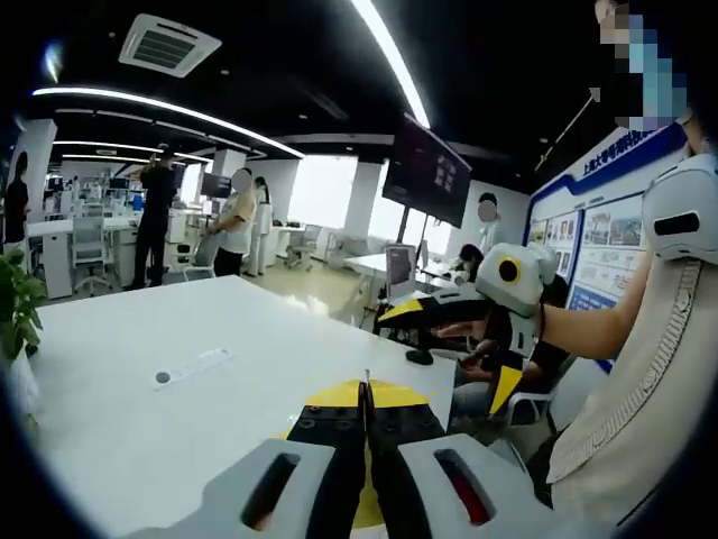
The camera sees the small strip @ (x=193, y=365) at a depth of 0.458 m.
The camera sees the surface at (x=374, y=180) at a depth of 5.089 m.
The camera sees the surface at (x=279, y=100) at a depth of 2.918 m.
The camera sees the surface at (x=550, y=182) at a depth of 2.589 m.
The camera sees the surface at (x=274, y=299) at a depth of 1.040 m.
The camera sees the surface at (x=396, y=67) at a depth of 1.466 m.
